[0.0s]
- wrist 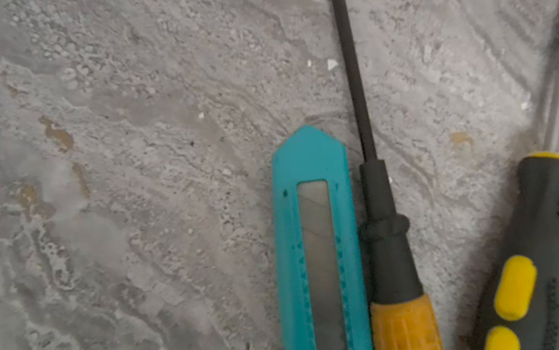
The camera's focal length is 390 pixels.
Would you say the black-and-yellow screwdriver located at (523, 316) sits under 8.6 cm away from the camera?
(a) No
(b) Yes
(a) No
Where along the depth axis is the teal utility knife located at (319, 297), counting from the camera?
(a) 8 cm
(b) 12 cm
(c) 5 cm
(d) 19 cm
(b) 12 cm
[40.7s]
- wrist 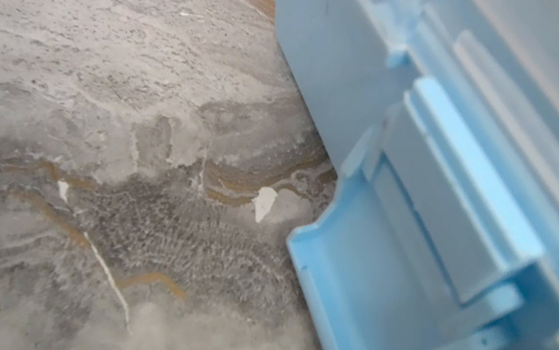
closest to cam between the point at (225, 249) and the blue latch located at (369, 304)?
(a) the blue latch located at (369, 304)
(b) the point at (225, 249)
(a) the blue latch located at (369, 304)
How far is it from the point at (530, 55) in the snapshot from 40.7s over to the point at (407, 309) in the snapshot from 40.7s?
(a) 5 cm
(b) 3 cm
(a) 5 cm
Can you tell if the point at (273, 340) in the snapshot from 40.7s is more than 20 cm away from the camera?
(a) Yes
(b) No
(b) No
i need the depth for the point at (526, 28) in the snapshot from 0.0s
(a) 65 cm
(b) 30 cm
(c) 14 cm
(c) 14 cm
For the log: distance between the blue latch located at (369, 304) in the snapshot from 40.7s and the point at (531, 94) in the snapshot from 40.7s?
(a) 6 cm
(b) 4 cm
(a) 6 cm
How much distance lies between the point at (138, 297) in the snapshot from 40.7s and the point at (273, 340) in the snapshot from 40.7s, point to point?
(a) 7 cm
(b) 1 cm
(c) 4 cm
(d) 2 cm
(c) 4 cm
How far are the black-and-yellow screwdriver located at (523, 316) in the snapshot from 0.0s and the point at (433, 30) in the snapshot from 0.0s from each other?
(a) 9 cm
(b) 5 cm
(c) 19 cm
(a) 9 cm
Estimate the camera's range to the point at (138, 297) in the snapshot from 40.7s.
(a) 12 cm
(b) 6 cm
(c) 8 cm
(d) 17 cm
(a) 12 cm
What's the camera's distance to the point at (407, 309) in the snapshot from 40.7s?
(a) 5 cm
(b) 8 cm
(b) 8 cm
